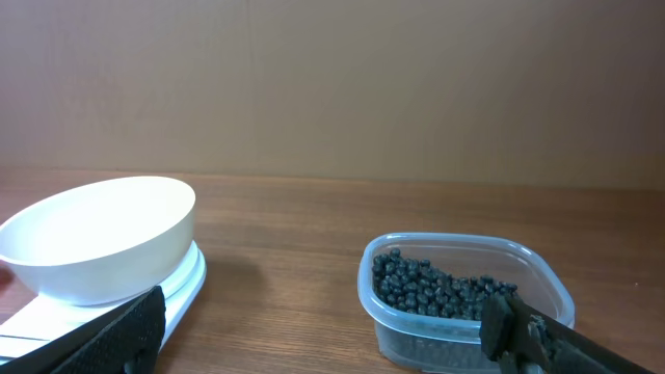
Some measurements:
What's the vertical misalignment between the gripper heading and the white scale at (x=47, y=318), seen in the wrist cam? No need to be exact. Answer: down: 0.17 m
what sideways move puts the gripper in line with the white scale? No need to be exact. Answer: left: 0.26 m
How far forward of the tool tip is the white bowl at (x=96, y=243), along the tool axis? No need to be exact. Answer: roughly 0.24 m
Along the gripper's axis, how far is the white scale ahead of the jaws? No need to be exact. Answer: roughly 0.16 m
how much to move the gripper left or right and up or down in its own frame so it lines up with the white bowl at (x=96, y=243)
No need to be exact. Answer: left: 0.26 m, down: 0.14 m
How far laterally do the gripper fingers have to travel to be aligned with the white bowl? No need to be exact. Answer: left: 0.26 m
